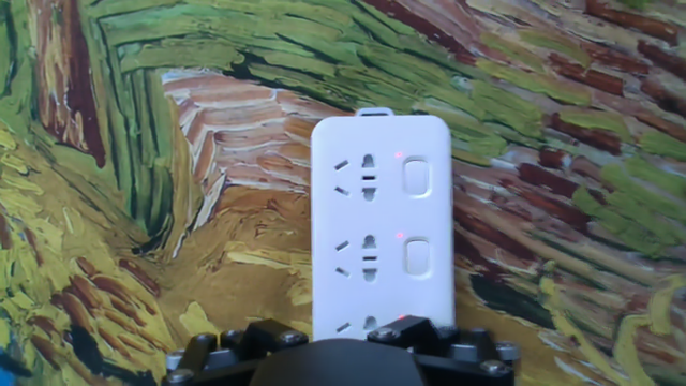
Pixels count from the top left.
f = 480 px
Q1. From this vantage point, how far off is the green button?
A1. No green button in view

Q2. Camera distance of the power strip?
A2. 24.3 cm

